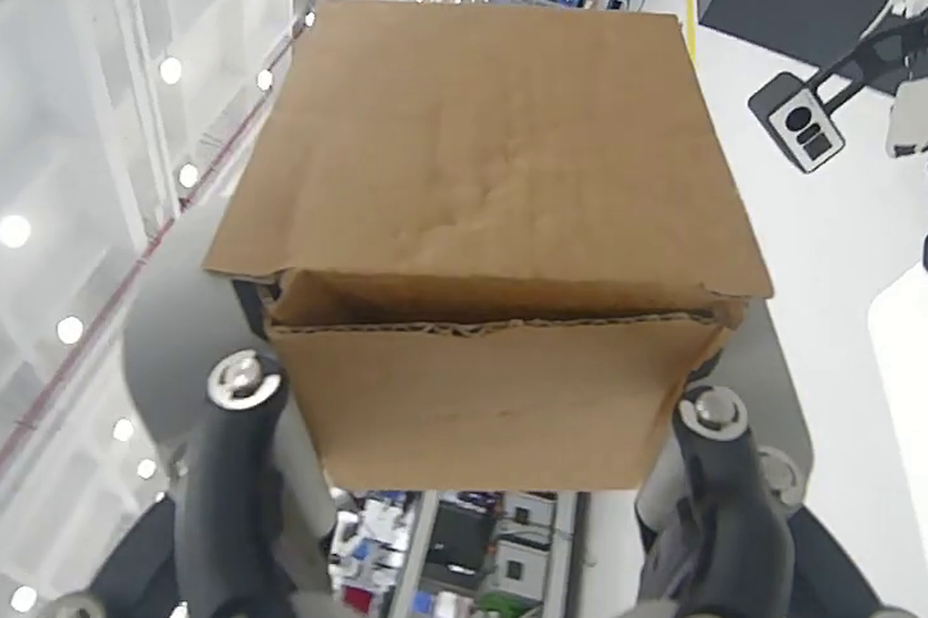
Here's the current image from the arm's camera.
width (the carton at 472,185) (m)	0.09
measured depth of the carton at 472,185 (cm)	10
